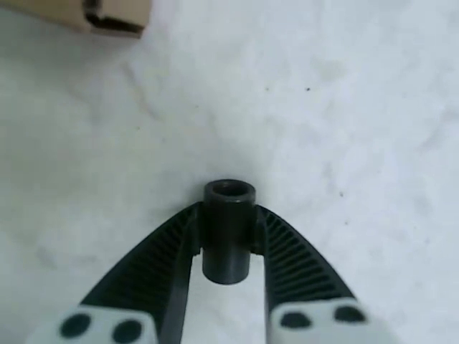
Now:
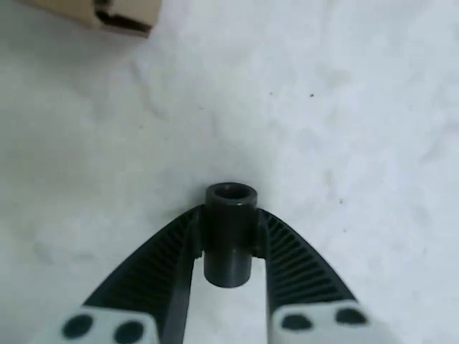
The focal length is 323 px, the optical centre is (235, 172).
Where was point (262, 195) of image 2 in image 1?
[261, 191]
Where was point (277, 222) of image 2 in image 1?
[276, 219]
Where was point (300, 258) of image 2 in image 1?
on the gripper
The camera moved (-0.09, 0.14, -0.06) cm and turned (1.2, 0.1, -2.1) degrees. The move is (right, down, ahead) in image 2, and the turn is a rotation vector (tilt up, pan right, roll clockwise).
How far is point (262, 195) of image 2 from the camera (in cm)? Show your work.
Same point in image 1: (261, 191)
Lens distortion: small
Without the rotation = (261, 191) rotated by (-1.2, -0.1, 2.1) degrees = (260, 199)
Disparity in y = 199 - 195 = 4 px, too small to triangulate
Estimated depth ≈ 13.3 cm
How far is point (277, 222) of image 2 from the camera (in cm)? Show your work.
Same point in image 1: (276, 219)
Lens distortion: small
Without the rotation = (276, 219) rotated by (-1.2, -0.1, 2.1) degrees = (274, 227)
Disparity in y = 227 - 222 = 5 px, too small to triangulate
Estimated depth ≈ 11.8 cm
